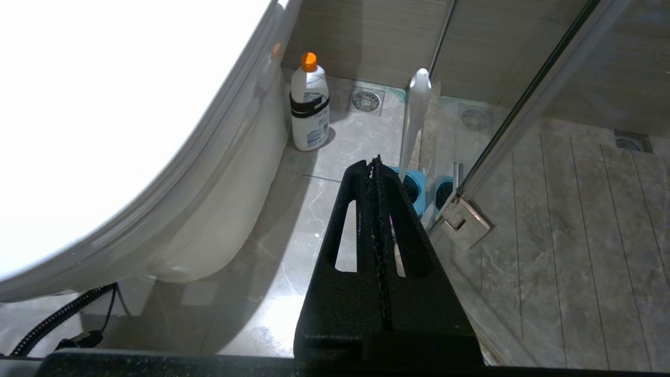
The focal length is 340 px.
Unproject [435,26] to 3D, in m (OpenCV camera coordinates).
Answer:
(0.237, -0.381, 0.800)

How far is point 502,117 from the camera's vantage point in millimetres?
333

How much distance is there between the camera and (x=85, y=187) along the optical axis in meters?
0.310

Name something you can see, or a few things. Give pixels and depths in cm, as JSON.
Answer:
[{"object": "white bottle", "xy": [309, 107], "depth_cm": 71.0}]

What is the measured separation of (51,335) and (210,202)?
1.443ft

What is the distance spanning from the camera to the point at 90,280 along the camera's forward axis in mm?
340

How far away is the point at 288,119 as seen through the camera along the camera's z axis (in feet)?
2.723

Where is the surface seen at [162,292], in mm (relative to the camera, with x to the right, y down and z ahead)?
(-342, 210, 668)

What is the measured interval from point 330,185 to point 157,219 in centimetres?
48.3

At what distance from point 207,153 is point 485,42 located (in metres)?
0.694

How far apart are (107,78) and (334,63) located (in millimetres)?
647

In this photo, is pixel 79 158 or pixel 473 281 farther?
pixel 473 281

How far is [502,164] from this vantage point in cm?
35.0

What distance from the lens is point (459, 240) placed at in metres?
0.472

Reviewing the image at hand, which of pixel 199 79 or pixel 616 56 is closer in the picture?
pixel 616 56

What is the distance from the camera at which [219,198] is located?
54.4cm

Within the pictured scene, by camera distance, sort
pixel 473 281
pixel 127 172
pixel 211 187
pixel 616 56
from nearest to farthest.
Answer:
pixel 616 56 → pixel 127 172 → pixel 211 187 → pixel 473 281

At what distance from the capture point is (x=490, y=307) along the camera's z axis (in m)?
0.627
